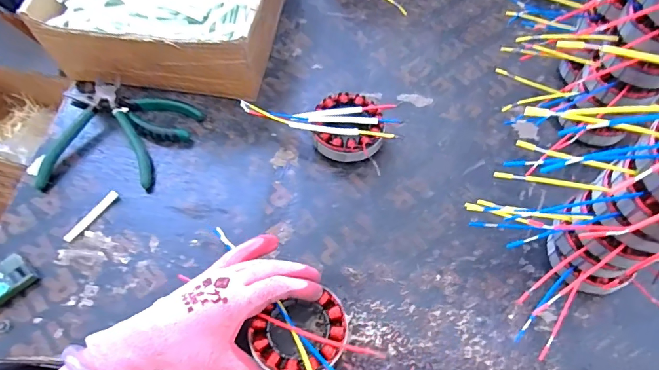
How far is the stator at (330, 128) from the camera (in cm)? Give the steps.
Edges: (240, 107), (395, 107)
Physical size ≈ 18.7 cm
Size in pixels = 395 − 240 = 155 px
Focal length ≈ 410 px
Depth = focal length × physical size / size in pixels = 410 × 18.7 / 155 = 49.5 cm
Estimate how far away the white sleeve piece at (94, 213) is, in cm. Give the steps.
Edges: (65, 242), (117, 192)
Physical size ≈ 7.7 cm
Size in pixels = √((117 − 65)² + (242 − 192)²) = 72 px
Depth = focal length × physical size / size in pixels = 410 × 7.7 / 72 = 43.8 cm
